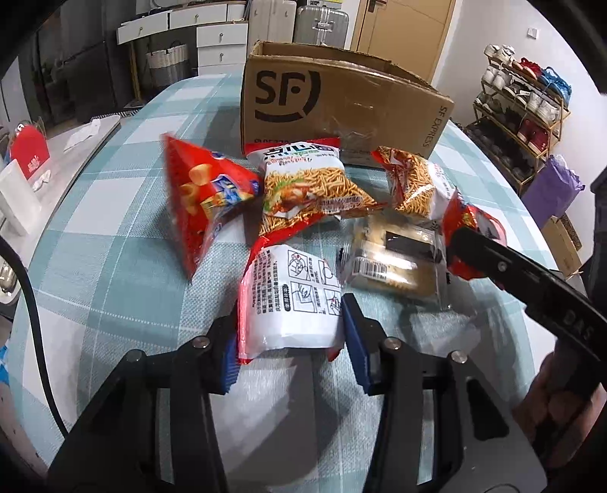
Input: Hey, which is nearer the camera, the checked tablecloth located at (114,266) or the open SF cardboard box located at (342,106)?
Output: The checked tablecloth.
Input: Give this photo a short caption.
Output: A gripper picks up a snack packet from a cluttered table.
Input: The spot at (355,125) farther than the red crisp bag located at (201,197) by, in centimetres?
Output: 7.8 centimeters.
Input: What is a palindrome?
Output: A palindrome is a word or phrase that reads the same forwards and backwards.
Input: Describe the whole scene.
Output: A gripper holds a red and white packet over a table with a checked cloth, where other snack packets sit in front of a cardboard box. A hand holds a black device at the right. Behind the table are a shoe rack, suitcases, white drawers and a door.
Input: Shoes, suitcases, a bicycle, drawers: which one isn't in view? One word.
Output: Bicycle
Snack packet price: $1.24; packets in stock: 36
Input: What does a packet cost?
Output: A packet costs $1.24.
